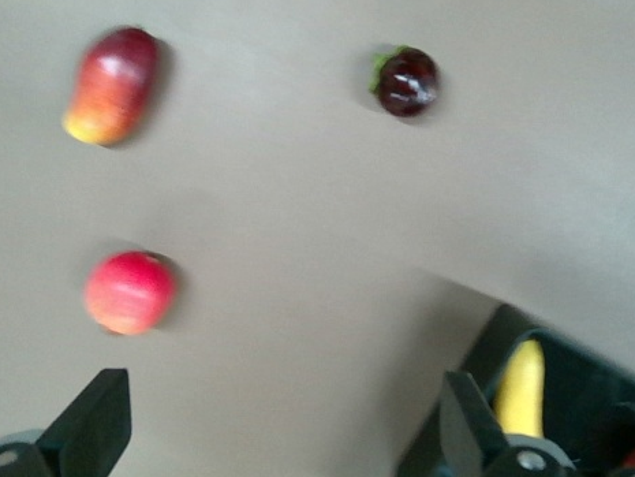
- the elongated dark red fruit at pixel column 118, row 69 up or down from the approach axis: up
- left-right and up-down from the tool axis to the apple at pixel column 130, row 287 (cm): 16.4 left / 4.9 down
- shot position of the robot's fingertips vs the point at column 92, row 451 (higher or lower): higher
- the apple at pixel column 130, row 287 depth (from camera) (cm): 48.9
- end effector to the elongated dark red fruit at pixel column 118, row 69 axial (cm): 32.6
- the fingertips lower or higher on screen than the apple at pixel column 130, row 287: lower
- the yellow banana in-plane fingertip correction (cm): 19.3 right / 14.7 down
